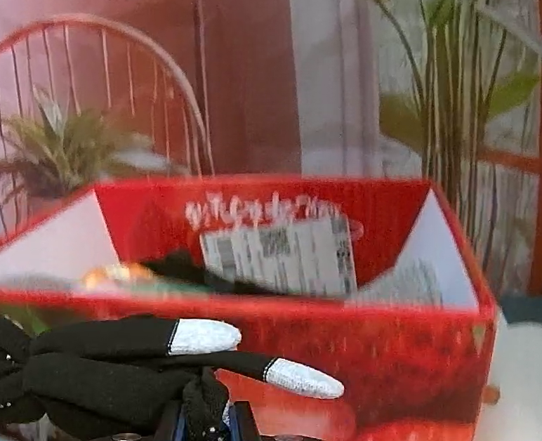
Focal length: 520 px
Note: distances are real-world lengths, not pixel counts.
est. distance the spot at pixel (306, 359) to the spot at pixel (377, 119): 41.3 centimeters
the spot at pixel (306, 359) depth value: 21.9 centimeters
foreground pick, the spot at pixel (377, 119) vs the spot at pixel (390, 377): the spot at pixel (390, 377)
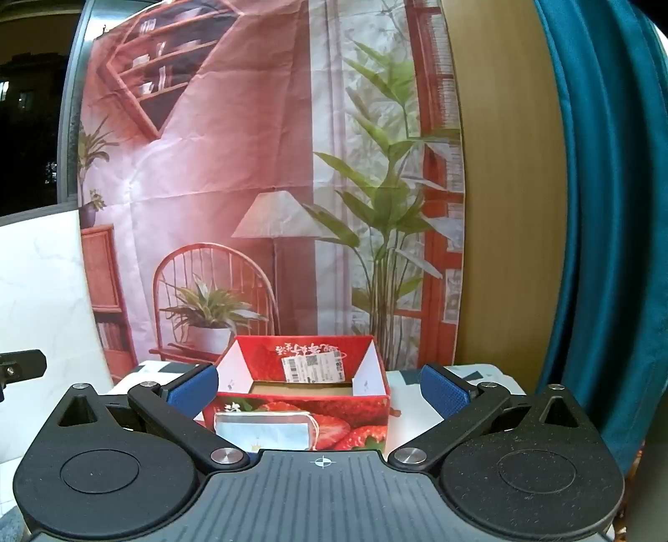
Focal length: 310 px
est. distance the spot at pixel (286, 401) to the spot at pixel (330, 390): 23.0 centimeters
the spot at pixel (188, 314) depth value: 87.7 centimeters
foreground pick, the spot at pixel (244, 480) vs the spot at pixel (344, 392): the spot at pixel (244, 480)
